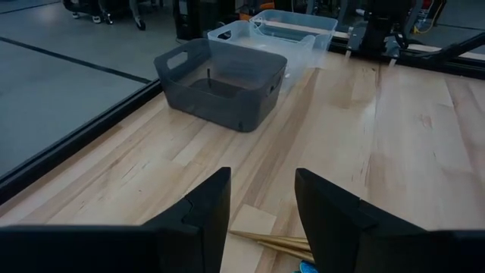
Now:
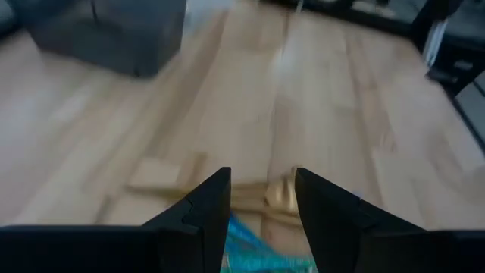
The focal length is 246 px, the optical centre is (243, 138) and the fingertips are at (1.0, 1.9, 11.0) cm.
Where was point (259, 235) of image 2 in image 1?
out of view
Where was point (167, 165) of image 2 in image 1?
[263, 214]
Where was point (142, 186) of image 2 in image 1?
[240, 233]
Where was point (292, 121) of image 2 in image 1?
[390, 181]
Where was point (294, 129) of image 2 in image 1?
[393, 189]
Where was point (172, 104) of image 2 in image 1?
[268, 156]
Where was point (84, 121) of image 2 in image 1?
[196, 168]
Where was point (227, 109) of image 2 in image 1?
[320, 164]
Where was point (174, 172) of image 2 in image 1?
[270, 222]
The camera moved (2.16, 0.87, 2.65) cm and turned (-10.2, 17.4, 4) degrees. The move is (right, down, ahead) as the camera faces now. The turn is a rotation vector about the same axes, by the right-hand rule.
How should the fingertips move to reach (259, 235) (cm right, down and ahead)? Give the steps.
Same point in image 1: out of view, so can't triangulate
Depth by eye ≈ 23.0 cm
Right of the camera = (x - centre x) · depth / focal length = (259 - 243) · 23.0 / 246 = 1.5 cm
Down from the camera = (y - centre y) · depth / focal length = (235 - 138) · 23.0 / 246 = 9.1 cm
From the fingertips = (right, down, depth) - fingertips = (1.5, 9.1, 23.0) - (1.0, 1.9, 11.0) = (0.5, 7.2, 12.0) cm
Between the fingers? no
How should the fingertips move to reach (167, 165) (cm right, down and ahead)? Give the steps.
Same point in image 1: (263, 214)
Lens distortion: small
With the camera's turn undone = (263, 214) rotated by (10.2, -17.4, -4) degrees = (192, 170)
Parallax in x = 192 - 167 = 25 px
Pixels from centre = 192 - 243 = -51 px
Depth = (focal length · move right - pixels from centre · move ahead) / parallax = (246 · 2.16 - (-51) · 2.65) / 25 = (531.36 - (-135.15)) / 25 = 666.51 / 25 = 26.7 cm
Right of the camera = (x - centre x) · depth / focal length = (167 - 243) · 26.7 / 246 = -8.2 cm
Down from the camera = (y - centre y) · depth / focal length = (165 - 138) · 26.7 / 246 = 2.9 cm
From the fingertips = (right, down, depth) - fingertips = (-8.2, 2.9, 26.7) - (1.0, 1.9, 11.0) = (-9.2, 1.0, 15.7) cm
Between the fingers? no
